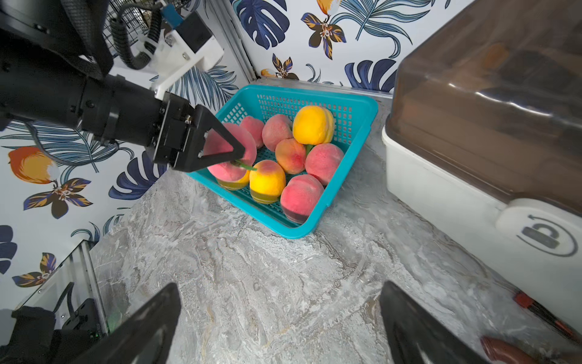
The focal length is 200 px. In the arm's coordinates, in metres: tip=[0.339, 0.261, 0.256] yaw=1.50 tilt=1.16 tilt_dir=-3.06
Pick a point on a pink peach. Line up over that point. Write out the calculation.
Pink peach: pixel (277, 132)
Going straight down, the gripper lands at: (339, 332)
Gap right in the picture ~ -0.069 m
Gap up in the picture ~ 0.327 m
Picture right, in the arm's axes = (cos(yaw), sin(yaw)) = (cos(1.50), sin(1.50)) = (0.071, 0.997)
Picture up, in the arm's axes = (-sin(yaw), cos(yaw)) = (-0.997, 0.071)
Move = gap right * picture right + gap up * picture up = -0.069 * (0.071, 0.997) + 0.327 * (-0.997, 0.071) = (-0.331, -0.046) m
New position = tip + move = (0.339, 0.261) + (-0.331, -0.046) = (0.008, 0.215) m
Length of the move = sqrt((-0.331)**2 + (-0.046)**2) = 0.334 m
Lined up to begin with (within 0.02 m)? 0.334 >= 0.02, so no
